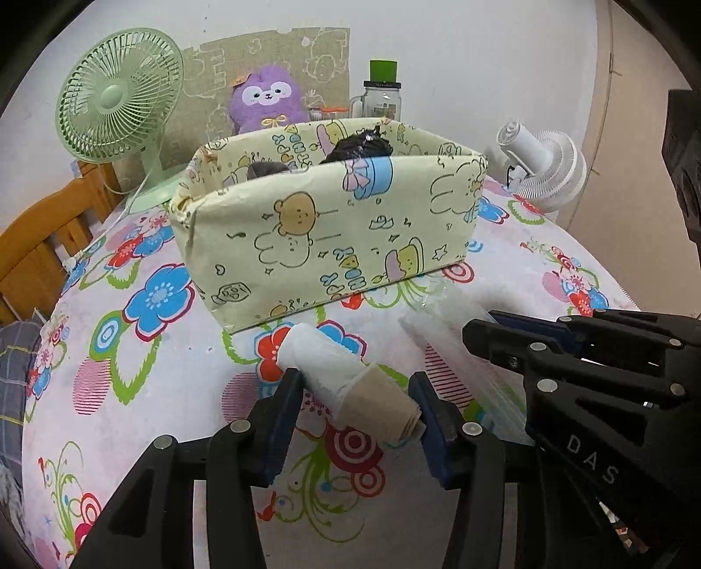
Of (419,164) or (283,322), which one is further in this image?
(283,322)

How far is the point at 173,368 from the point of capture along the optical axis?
0.498 ft

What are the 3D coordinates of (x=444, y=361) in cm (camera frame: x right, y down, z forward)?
(5.6, 3.4, 15.8)

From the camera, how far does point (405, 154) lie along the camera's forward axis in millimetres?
220

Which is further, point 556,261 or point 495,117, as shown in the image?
point 495,117

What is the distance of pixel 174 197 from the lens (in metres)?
0.107

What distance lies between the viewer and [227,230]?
0.112m

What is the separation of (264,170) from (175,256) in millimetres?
146

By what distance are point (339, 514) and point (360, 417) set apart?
5.9 centimetres

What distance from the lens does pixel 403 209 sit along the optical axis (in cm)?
14.6

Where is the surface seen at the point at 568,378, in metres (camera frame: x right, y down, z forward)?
(0.074, 0.025, 0.069)

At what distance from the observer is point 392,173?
126mm

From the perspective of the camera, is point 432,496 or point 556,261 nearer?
point 432,496

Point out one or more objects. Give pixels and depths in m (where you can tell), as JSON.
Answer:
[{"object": "brown cardboard core", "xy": [324, 358], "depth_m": 0.119}, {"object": "pale yellow cartoon-print box", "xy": [329, 228], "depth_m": 0.136}, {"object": "purple plush toy", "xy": [265, 99], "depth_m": 0.351}, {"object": "green fan", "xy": [118, 101]}]

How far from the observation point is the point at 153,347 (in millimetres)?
161

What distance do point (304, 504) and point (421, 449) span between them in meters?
0.067

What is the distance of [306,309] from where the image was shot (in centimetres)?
18.6

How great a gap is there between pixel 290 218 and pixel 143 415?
0.157 metres
